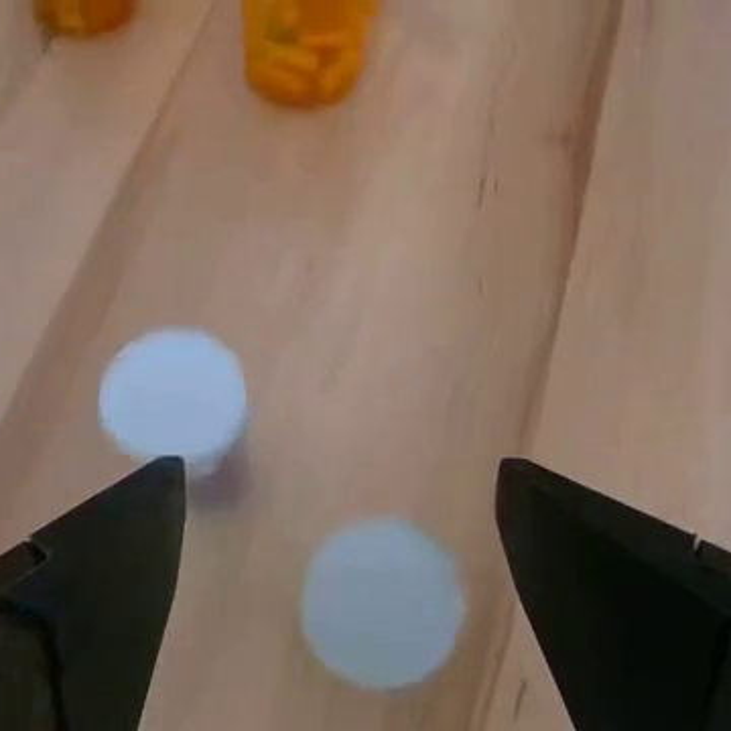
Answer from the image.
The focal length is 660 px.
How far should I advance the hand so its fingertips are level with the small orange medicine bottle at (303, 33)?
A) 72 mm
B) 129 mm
B
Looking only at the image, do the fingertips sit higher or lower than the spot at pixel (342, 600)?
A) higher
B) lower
A
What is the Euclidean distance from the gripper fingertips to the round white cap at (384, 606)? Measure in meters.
0.021 m.
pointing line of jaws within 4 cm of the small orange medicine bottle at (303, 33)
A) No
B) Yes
A
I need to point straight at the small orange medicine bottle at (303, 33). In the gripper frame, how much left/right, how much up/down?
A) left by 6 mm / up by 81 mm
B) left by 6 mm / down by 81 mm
A
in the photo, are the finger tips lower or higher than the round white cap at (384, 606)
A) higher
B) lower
A
